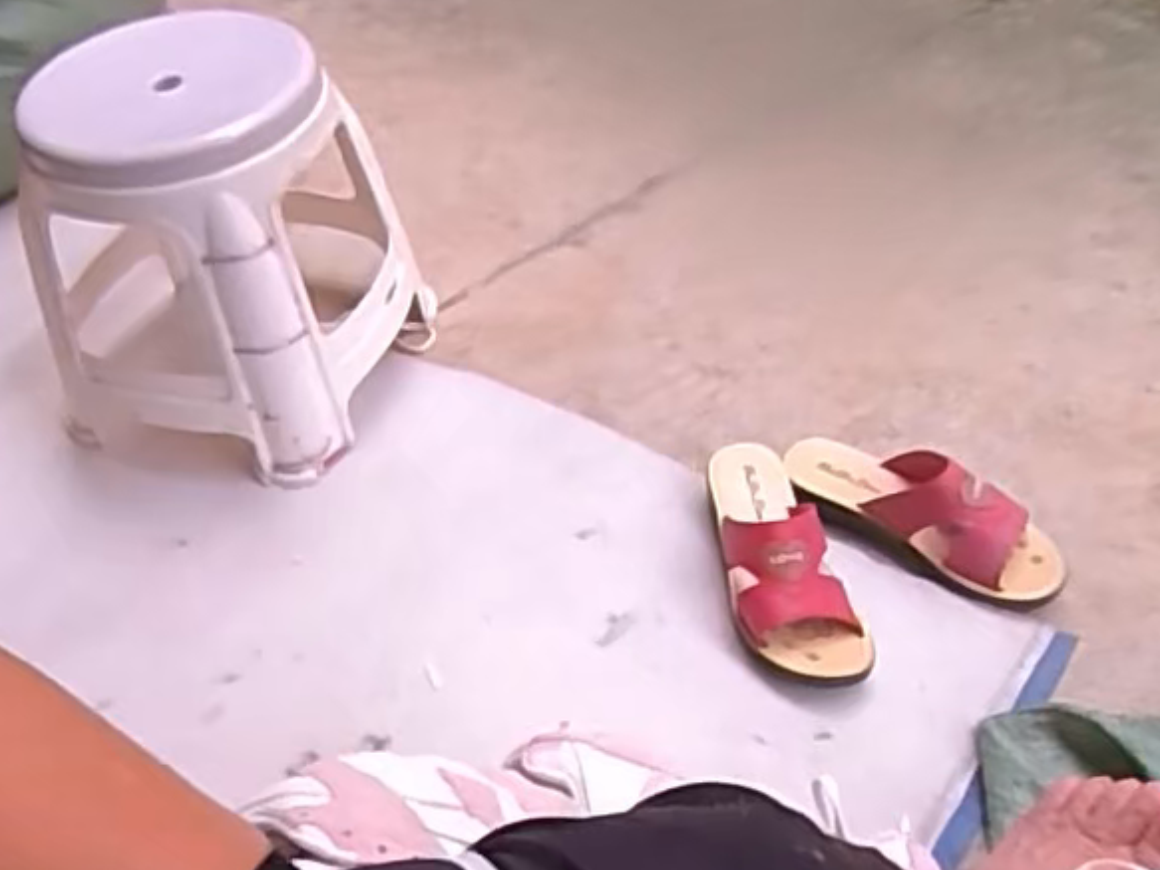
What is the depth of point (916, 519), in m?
0.90
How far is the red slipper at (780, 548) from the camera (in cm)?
90.5
